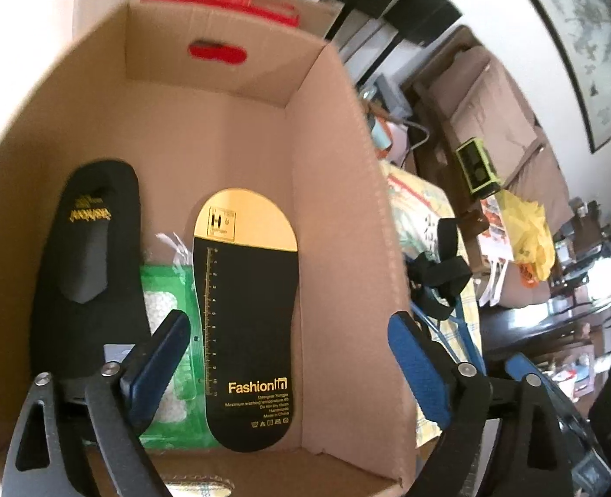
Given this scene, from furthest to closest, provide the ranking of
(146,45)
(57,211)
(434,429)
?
(434,429) → (146,45) → (57,211)

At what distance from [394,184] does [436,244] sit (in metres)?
0.11

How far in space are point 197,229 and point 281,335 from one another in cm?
10.6

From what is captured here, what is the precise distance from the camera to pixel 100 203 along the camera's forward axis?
15.9 centimetres

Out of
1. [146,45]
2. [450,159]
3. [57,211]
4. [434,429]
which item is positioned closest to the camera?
[57,211]

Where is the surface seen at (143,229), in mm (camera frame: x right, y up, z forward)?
(-127, 14, 183)

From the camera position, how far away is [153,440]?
0.12 metres

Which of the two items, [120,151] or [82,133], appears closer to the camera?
[82,133]

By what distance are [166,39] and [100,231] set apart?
0.691ft

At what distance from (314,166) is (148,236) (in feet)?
0.50

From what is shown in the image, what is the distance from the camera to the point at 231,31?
0.661 feet

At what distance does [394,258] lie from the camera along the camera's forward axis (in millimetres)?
139

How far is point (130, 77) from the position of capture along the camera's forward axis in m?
0.22

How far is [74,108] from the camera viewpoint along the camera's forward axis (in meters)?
0.13

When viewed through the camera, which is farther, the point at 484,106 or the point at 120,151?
the point at 484,106

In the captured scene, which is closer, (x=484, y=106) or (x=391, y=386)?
(x=391, y=386)

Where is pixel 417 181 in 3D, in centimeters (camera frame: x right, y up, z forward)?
(19.0, 11.0, 41.4)

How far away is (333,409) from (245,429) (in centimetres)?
6.7

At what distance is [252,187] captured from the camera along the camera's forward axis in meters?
0.24

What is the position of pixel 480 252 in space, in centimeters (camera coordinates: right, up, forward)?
(50.3, -1.6, 65.1)

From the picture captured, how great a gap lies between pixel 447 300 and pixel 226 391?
0.28 metres

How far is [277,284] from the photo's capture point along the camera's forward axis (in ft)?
0.71

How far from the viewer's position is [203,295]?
0.597 feet
